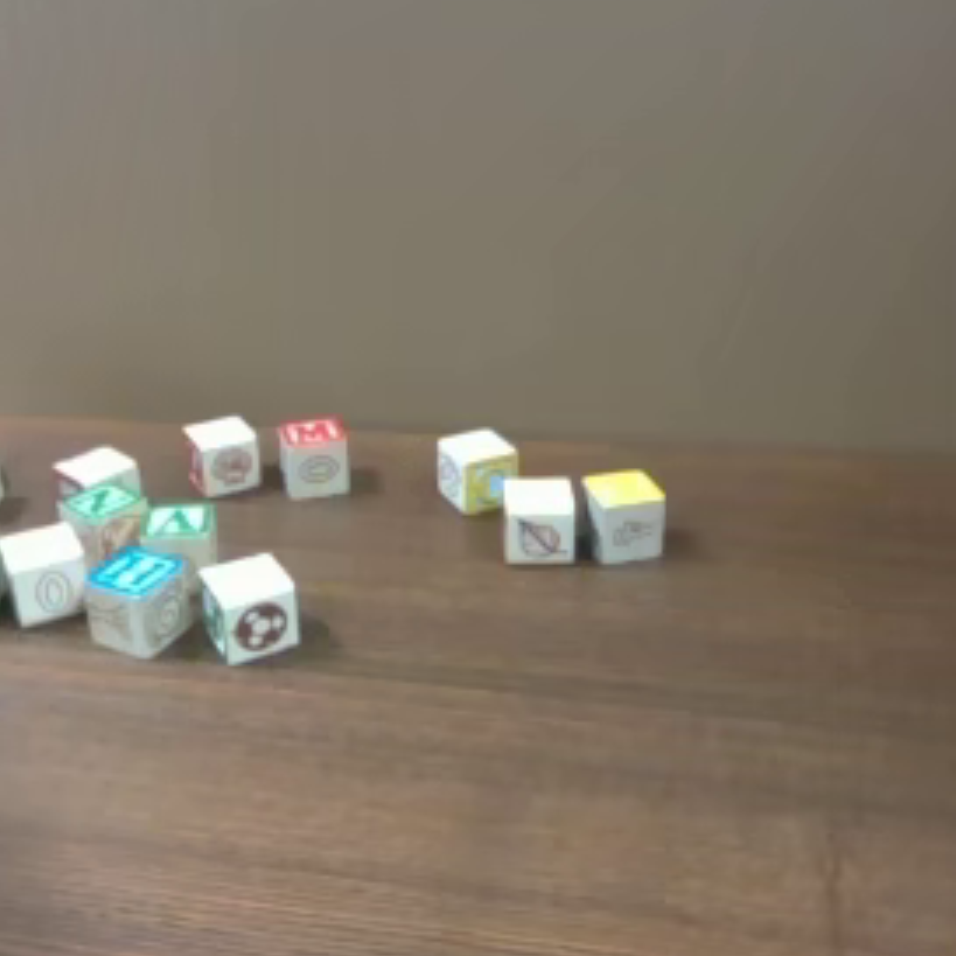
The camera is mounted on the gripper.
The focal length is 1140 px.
(1) Edge to edge, how wide is the cat cube near (141, 590)? No need to be exact.
Solution: 4 centimetres.
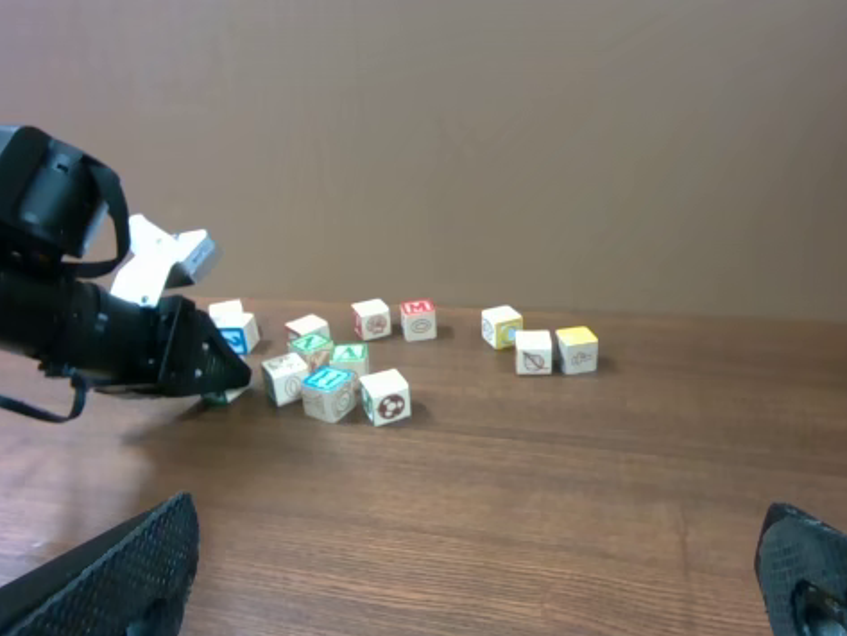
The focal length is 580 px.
(2) Edge to edge, how wide is the pale cube near (287, 369)? No need to be exact.
Solution: 4 centimetres.
